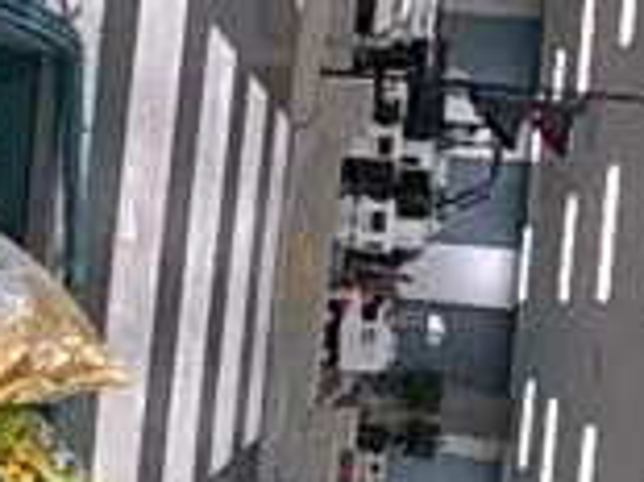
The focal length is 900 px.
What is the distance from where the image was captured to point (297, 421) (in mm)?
7081

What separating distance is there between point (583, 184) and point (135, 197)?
7.797 m

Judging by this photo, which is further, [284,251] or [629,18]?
[629,18]

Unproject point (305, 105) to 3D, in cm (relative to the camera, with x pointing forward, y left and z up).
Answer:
(653.5, 13.8, 96.8)

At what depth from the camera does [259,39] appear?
5224 millimetres

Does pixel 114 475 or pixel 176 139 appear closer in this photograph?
pixel 114 475

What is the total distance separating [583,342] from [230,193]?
18.815ft

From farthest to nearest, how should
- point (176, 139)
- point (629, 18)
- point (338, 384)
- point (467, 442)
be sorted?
1. point (467, 442)
2. point (338, 384)
3. point (629, 18)
4. point (176, 139)

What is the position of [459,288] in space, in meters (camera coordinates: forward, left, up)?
(14.875, -2.161, -0.781)

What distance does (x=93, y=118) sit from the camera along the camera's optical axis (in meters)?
2.787

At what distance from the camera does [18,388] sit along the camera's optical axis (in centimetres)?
23.3

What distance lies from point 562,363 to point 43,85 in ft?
34.416

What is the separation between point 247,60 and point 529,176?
10620mm

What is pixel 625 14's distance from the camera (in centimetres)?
866.3

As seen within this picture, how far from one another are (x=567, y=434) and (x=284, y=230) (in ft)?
15.246

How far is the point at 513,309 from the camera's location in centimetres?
1468.9

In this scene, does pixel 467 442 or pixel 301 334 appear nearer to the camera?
pixel 301 334

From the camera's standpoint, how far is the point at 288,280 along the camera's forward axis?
698.3 cm

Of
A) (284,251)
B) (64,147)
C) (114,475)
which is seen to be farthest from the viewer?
(284,251)

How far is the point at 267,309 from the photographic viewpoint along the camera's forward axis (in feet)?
20.573

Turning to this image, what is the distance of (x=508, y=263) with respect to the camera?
14788 millimetres

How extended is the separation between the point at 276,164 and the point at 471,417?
9.494 meters

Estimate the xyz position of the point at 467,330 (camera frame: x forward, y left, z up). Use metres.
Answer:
(14.774, -2.281, -1.444)
